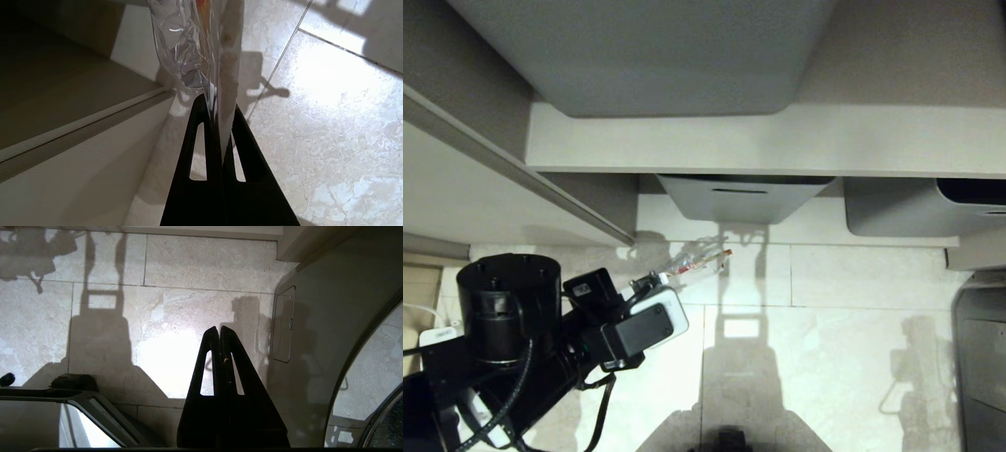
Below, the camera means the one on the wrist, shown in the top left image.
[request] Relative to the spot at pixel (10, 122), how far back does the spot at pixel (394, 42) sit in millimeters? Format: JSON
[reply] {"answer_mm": 164}
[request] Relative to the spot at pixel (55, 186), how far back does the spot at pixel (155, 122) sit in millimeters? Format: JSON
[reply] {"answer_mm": 179}
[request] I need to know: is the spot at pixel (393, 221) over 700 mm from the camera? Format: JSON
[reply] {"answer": false}
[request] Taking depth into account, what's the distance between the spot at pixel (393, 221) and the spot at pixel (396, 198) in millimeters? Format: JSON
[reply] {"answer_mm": 39}
